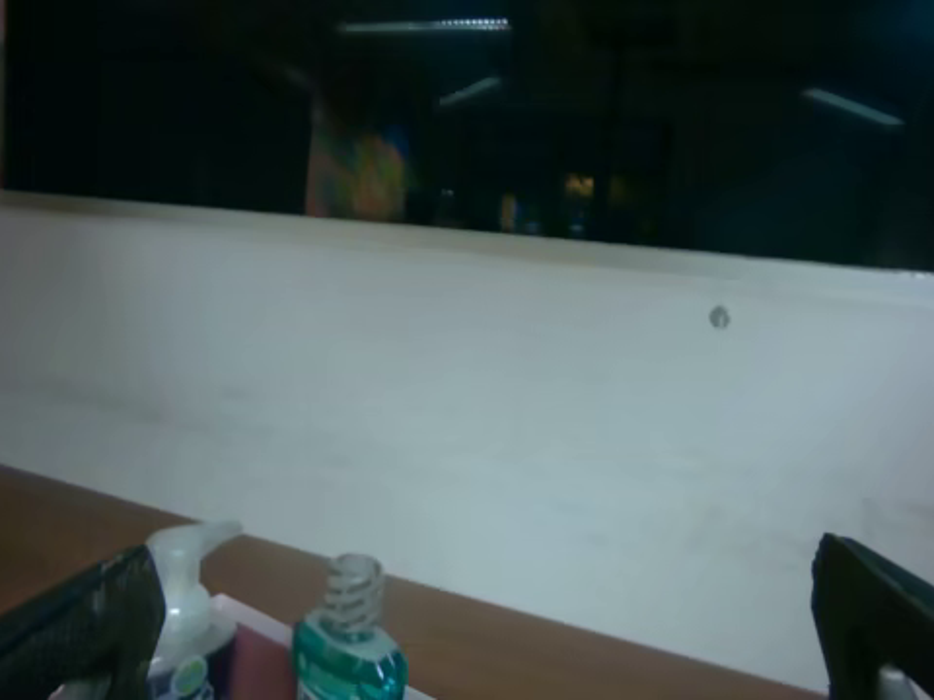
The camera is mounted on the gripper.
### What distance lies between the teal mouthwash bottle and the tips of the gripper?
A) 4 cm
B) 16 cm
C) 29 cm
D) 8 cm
C) 29 cm

